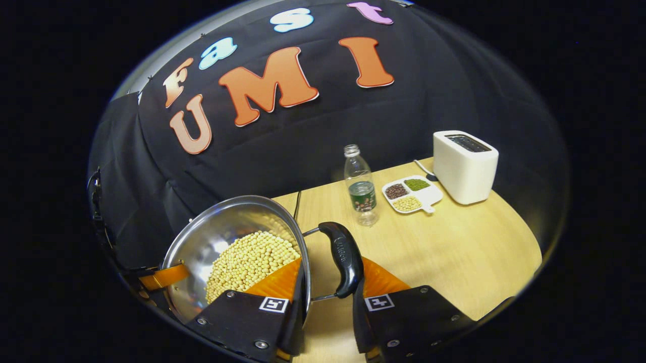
**Question:** please estimate depth for point (390,224)
Reply in plain English.
**Answer:** 36.9 centimeters, roughly.

**Question:** What distance is there between point (216,262) and point (221,273)? Reply in plain English.
**Answer:** Straight line: 3.0 centimeters.

**Question:** Measure point (390,224) to point (299,204), straight line. Reply in plain English.
**Answer:** approx 32.8 centimeters

**Question:** Guess how far point (221,273) is from the lens. Reply in plain English.
**Answer:** Looks like 17.1 centimeters.

**Question:** Identify the one closer to the camera: point (216,262) or point (271,166). Reply in plain English.
**Answer:** Going with point (216,262).

**Question:** Quick sanity check: point (387,238) more than 26 centimeters out from the camera? (yes/no)
**Answer:** Yes

**Question:** Point (318,159) — depth? Reply in plain English.
**Answer:** It's roughly 66.1 centimeters from the lens.

**Question:** what's the real distance point (271,166) to point (318,159)
Reply in plain English.
**Answer:** I get 19.7 centimeters.

